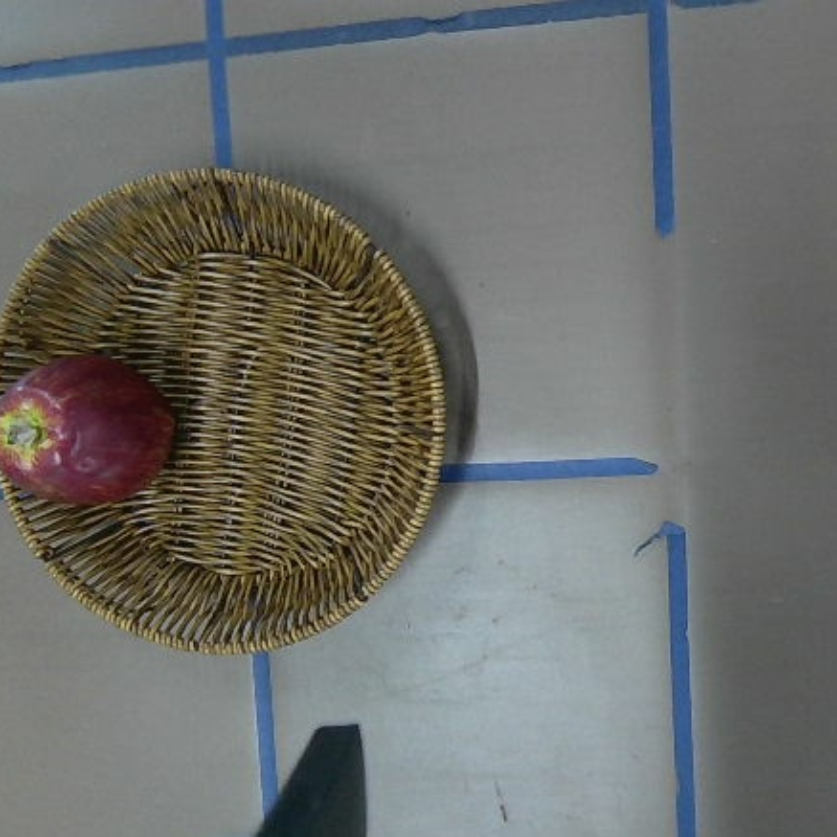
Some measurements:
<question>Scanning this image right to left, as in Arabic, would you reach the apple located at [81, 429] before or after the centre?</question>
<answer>after</answer>
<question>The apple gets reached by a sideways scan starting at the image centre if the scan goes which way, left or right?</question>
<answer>left</answer>
